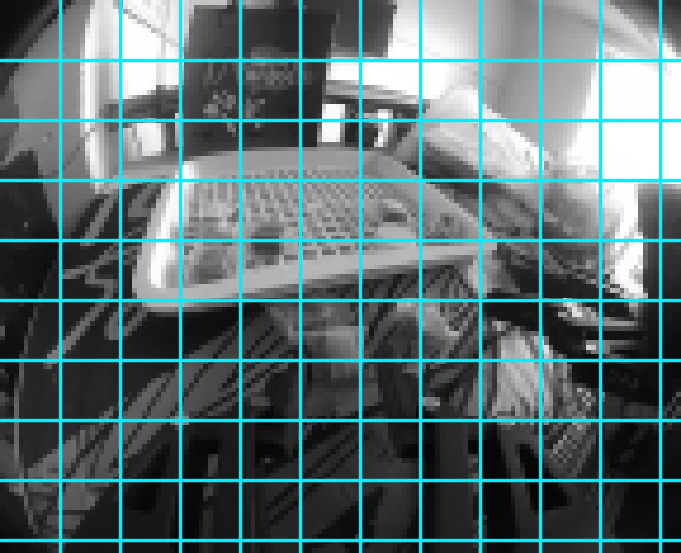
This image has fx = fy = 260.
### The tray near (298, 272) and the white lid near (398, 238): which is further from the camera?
white lid

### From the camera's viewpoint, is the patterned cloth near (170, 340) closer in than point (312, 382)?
no

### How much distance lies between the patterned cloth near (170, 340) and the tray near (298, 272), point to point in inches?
3.8

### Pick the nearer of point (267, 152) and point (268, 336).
point (268, 336)

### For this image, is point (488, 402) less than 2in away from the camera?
no

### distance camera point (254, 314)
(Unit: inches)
6.7

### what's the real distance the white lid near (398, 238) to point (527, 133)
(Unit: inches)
97.8

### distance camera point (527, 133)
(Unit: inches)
62.7

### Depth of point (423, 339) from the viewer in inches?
6.4

